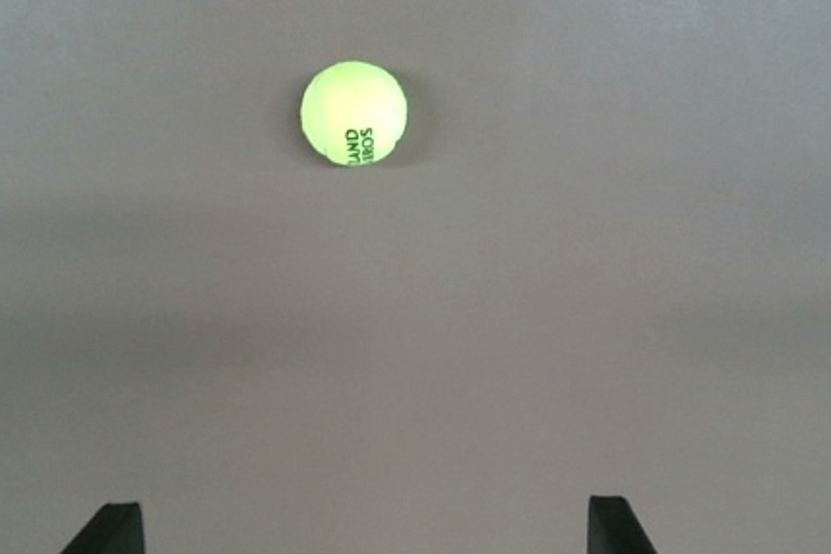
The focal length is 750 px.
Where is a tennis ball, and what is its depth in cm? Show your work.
Position in the image: (355, 109)
Endpoints: (301, 114), (405, 114)
Size in the image = 405 - 301 = 104 px
Actual size ≈ 6.7 cm
Distance = focal length * actual size / size in the image = 750 * 6.7 / 104 = 48.3 cm
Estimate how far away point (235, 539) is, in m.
0.587
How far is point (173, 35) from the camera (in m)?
0.512
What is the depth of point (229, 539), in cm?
58.7
